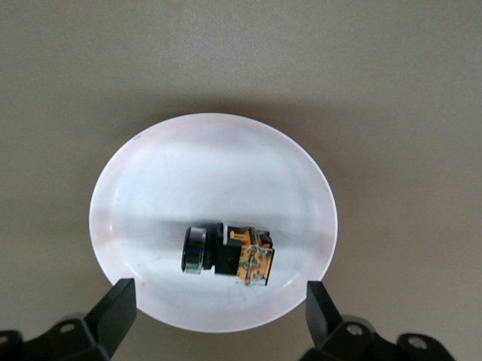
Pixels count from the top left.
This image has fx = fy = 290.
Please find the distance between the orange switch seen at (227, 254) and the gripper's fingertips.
1.9 inches

